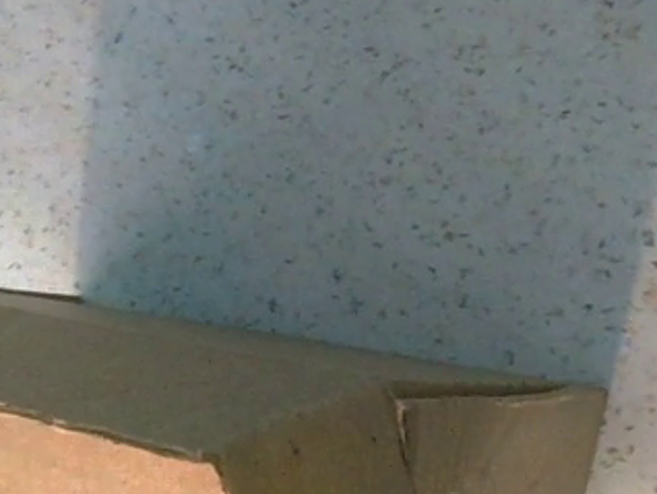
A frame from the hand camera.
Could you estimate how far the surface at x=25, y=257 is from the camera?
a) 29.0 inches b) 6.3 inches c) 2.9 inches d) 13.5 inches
d)
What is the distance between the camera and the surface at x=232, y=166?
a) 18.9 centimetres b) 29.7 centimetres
b)
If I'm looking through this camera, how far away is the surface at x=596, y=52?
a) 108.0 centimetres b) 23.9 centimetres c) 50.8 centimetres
b)
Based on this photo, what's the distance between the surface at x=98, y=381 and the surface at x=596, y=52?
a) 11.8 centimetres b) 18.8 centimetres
b)
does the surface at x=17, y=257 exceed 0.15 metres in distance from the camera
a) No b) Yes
b)
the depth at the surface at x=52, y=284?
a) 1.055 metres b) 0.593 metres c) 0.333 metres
c)
